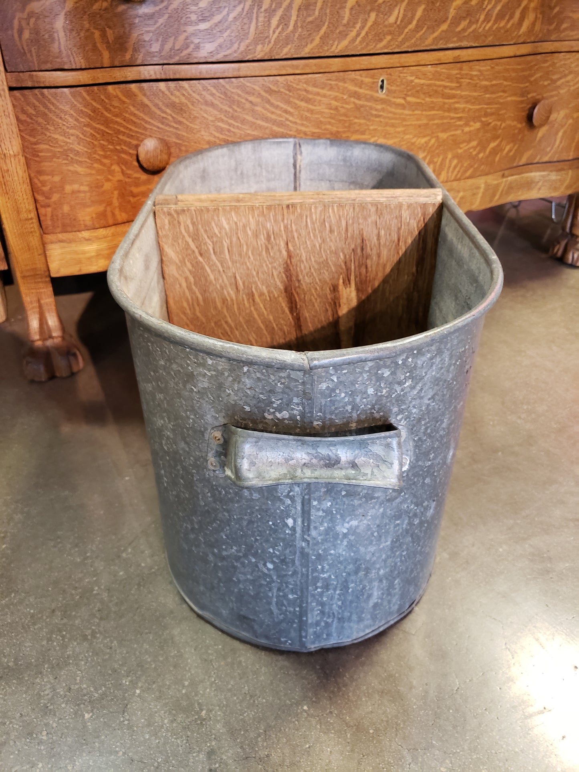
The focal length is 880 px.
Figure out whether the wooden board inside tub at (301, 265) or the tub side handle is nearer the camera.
The tub side handle

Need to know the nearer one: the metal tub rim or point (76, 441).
The metal tub rim

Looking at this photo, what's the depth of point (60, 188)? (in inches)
49.4 inches

